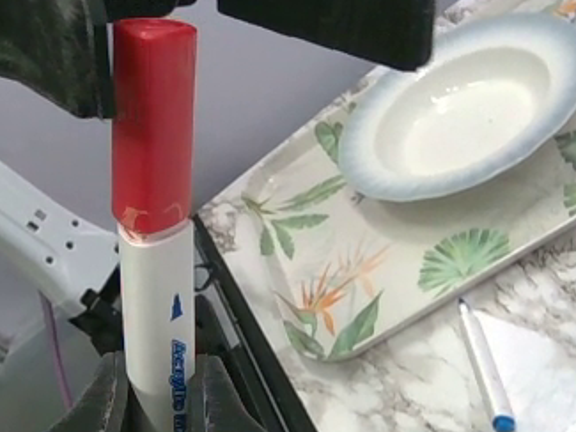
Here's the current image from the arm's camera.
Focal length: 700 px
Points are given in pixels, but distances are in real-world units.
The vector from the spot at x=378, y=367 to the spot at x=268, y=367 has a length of 0.101 m.
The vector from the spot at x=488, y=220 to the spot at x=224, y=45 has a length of 0.364 m.
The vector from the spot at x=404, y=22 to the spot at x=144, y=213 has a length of 0.046 m.
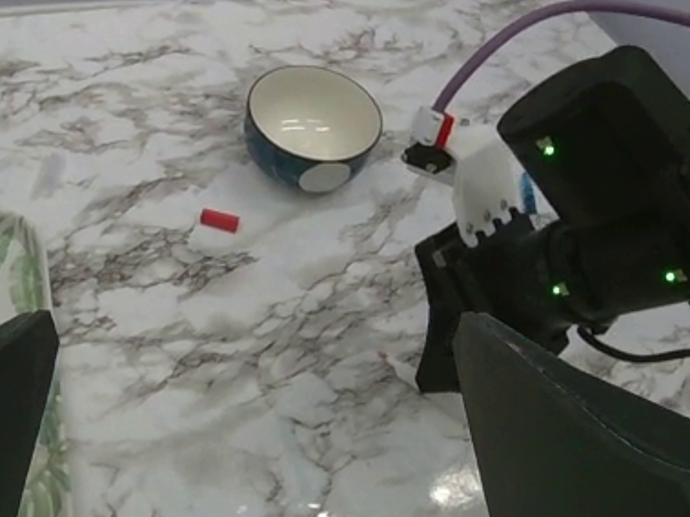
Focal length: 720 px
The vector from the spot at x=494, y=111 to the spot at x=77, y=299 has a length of 0.462 m.
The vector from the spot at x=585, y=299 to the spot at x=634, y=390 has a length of 0.243 m.
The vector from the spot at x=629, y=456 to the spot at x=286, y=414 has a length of 0.421 m.
